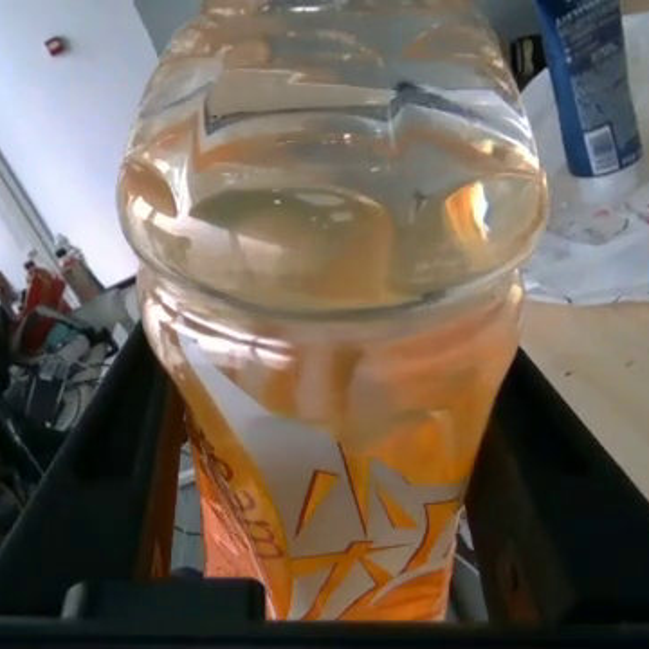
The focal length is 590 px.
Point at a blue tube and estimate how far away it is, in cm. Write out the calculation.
Location: (583, 33)
Endpoints: (554, 90), (626, 78)
Size in the image = sqrt((626 - 554)**2 + (90 - 78)**2) = 73 px
True size ~ 6.0 cm
Depth = focal length * true size / size in the image = 590 * 6.0 / 73 = 48.5 cm
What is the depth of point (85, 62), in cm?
355.1
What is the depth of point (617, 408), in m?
0.335
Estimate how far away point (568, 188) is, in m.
0.555
